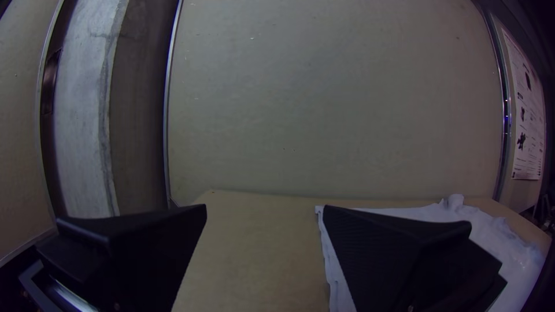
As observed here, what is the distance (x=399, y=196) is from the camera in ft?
1.778

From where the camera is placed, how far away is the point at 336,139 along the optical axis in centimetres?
54.7

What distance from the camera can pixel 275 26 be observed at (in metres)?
0.507

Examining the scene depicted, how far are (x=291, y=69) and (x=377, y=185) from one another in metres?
0.436

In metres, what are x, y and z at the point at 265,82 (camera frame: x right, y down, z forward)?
(0.002, -0.217, 0.543)

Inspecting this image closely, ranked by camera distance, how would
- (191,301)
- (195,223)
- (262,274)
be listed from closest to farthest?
(195,223)
(191,301)
(262,274)

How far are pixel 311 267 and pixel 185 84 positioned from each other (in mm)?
596

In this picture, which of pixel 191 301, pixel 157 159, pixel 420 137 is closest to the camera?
pixel 191 301

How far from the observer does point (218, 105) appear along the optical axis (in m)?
0.570

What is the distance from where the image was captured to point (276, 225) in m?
0.358

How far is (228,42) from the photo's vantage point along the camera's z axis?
0.531 meters

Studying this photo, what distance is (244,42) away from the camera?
1.726ft

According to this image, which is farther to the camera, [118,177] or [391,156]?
[391,156]

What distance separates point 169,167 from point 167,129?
0.425ft

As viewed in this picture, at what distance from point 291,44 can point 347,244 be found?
1.880 ft

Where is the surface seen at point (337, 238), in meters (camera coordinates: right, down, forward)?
(0.036, 0.040, 0.089)

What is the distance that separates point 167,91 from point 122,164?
0.278m

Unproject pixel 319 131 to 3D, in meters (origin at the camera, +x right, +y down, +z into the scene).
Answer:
(0.154, -0.076, 0.549)

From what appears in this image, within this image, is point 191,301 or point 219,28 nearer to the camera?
point 191,301

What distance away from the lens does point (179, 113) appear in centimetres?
58.7

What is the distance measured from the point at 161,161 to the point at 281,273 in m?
0.565

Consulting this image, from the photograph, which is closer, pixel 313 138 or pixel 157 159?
pixel 313 138

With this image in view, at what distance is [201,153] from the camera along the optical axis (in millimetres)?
602
